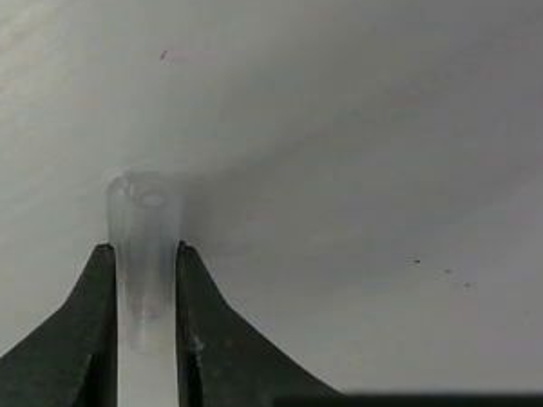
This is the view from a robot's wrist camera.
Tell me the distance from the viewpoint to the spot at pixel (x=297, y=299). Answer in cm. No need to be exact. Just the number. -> 17
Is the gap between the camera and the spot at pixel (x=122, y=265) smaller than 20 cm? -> Yes
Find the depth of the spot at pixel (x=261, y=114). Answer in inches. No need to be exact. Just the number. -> 5
